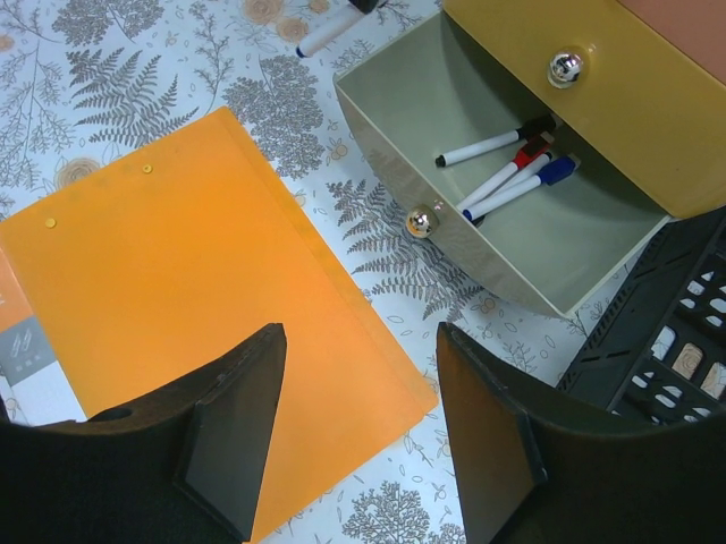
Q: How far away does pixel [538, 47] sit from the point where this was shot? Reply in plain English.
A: Measured from the camera, pixel [538, 47] is 26.8 cm away.
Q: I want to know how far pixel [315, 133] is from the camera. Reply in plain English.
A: The scene depth at pixel [315, 133] is 39.5 cm.
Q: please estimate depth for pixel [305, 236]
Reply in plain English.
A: Pixel [305, 236] lies at roughly 36.6 cm from the camera.
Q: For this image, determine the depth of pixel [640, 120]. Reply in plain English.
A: Pixel [640, 120] appears at a camera distance of 24.6 cm.
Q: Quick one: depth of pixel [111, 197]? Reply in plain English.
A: Pixel [111, 197] lies at roughly 36.4 cm from the camera.
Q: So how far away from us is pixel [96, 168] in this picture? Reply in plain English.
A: Seen from the camera, pixel [96, 168] lies at a depth of 38.4 cm.
